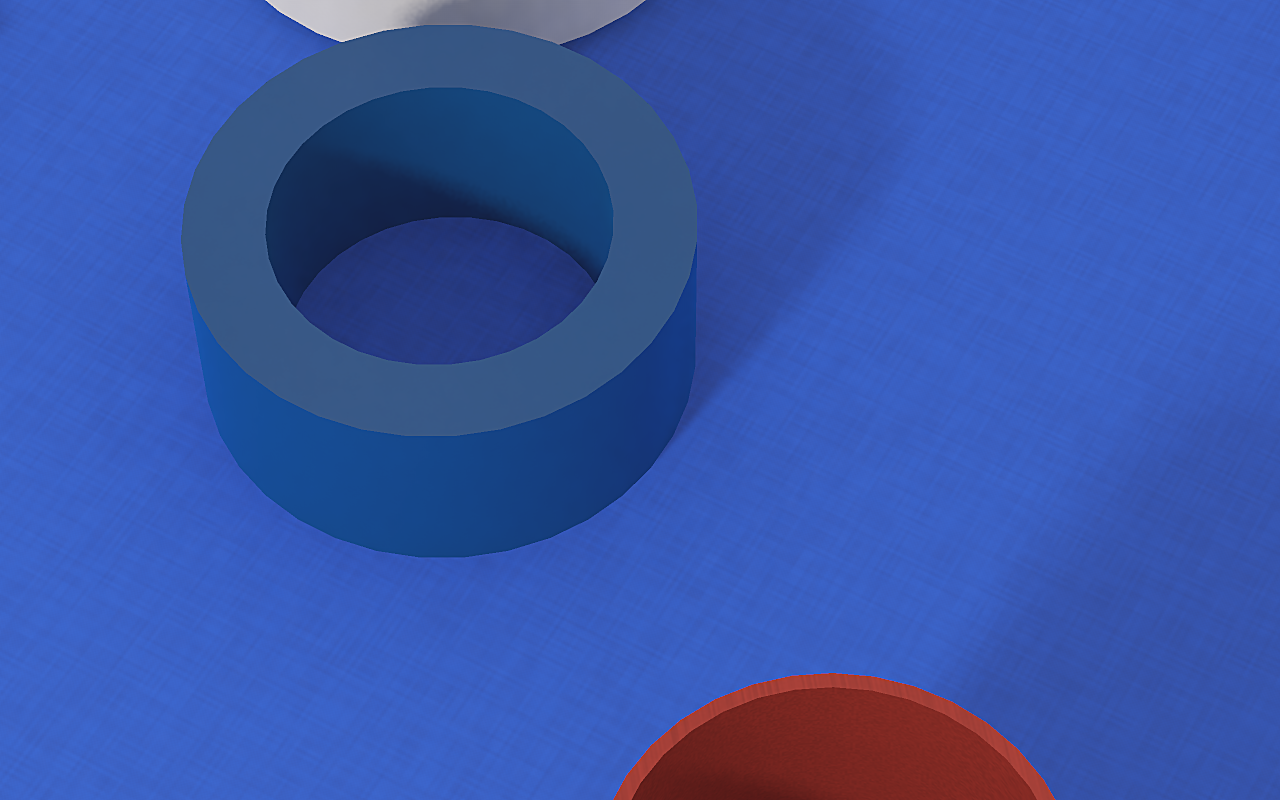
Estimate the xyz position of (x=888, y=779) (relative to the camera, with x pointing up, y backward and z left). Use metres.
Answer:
(-0.071, -0.687, -0.047)

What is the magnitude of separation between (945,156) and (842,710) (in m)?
0.227

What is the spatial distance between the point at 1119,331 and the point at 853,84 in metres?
0.094

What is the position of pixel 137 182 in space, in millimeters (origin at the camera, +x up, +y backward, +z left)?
(51, -864, 119)

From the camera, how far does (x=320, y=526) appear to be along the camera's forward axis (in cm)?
80.7

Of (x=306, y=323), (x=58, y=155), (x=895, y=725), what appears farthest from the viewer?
(x=58, y=155)

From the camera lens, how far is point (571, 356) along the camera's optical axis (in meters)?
0.776

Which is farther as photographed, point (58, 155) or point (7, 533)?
point (58, 155)

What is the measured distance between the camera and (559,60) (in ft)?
2.697

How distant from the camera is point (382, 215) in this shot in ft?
2.791

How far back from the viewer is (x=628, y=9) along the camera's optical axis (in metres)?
0.886

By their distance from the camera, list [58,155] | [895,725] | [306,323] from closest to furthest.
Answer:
[895,725], [306,323], [58,155]

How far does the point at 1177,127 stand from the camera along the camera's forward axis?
87.2 cm

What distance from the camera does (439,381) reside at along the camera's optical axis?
0.772 meters

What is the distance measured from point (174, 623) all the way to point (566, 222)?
131 millimetres

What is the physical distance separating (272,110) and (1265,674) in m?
0.251

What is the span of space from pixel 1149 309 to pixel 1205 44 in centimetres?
8.2

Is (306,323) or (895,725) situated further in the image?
(306,323)

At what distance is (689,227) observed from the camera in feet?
2.609

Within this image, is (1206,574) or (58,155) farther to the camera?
(58,155)

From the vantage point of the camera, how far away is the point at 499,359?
2.545 feet

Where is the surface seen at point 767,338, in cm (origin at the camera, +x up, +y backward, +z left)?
(1.4, -83.7, -2.9)
